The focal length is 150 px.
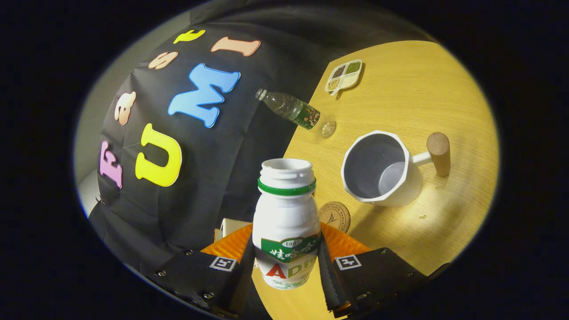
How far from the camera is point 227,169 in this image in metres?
0.614

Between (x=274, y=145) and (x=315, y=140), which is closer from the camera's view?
(x=315, y=140)

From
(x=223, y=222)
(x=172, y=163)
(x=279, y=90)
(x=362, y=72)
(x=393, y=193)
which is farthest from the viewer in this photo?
(x=279, y=90)

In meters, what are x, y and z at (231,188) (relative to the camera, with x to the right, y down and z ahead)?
(-0.264, 0.122, 0.632)

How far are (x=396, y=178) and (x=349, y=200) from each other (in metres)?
0.096

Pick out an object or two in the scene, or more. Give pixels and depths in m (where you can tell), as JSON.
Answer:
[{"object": "white bottle", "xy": [286, 218], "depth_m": 0.092}, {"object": "white cup", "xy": [381, 169], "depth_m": 0.164}, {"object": "clear plastic water bottle", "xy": [293, 110]}, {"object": "wooden table", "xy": [422, 98]}, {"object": "wooden handle", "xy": [439, 153]}, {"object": "small white divided dish", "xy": [343, 75], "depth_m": 0.383}]

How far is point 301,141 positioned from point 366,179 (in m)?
0.353

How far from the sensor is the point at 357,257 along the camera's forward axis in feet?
0.211

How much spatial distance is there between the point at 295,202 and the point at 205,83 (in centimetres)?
75.7

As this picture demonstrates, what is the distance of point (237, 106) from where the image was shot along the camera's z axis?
1.914 ft

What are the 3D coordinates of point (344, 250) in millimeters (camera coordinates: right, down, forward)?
(41, 70, 83)

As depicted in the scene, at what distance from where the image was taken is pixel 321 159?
34.8cm

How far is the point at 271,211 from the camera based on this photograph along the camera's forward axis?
0.308 feet

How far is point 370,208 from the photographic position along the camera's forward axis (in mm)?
178

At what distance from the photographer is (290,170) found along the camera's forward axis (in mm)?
89

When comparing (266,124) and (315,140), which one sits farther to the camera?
(266,124)

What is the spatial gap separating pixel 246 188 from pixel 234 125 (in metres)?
0.333

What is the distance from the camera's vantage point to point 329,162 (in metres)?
0.318
